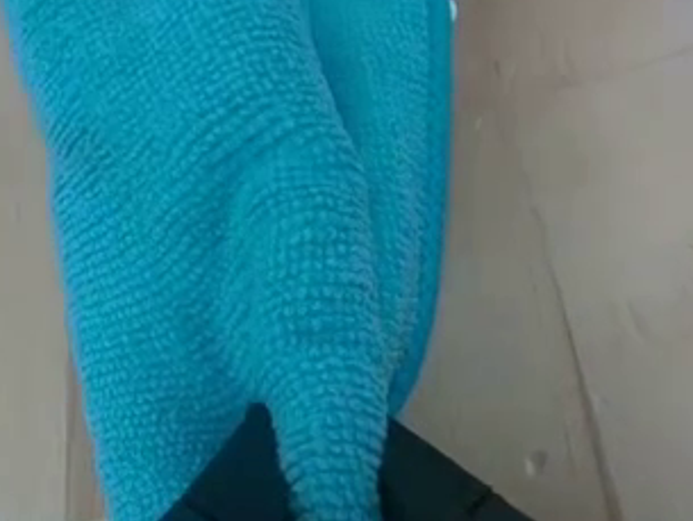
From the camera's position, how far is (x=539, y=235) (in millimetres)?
113

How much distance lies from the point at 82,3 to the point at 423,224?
0.232 feet

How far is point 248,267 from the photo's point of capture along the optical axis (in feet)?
0.35

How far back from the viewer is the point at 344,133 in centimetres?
11.5

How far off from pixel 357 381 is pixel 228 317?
2.4 cm

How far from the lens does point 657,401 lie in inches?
3.97

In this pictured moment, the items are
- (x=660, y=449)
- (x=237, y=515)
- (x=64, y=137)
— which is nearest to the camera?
(x=237, y=515)

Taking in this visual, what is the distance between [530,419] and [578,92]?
50 millimetres

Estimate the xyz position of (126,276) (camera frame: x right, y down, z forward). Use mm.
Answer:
(-35, 2, 112)

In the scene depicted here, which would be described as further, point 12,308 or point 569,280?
point 12,308

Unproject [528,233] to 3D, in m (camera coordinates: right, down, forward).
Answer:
(0.026, -0.004, 0.114)

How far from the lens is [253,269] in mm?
105

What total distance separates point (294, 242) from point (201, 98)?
1.16 inches

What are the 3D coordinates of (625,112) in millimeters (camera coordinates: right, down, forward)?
(40, -21, 116)

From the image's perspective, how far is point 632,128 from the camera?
0.12m

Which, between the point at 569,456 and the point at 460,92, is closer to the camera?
the point at 569,456

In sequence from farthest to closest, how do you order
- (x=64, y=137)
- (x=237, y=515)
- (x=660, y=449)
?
(x=64, y=137) → (x=660, y=449) → (x=237, y=515)

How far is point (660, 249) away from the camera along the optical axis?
0.352 ft

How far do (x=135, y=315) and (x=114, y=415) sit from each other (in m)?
0.01

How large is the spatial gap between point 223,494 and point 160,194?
2.24 inches

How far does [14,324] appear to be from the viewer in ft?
0.45

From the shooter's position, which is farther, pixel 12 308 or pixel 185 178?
pixel 12 308

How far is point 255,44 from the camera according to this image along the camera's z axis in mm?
116
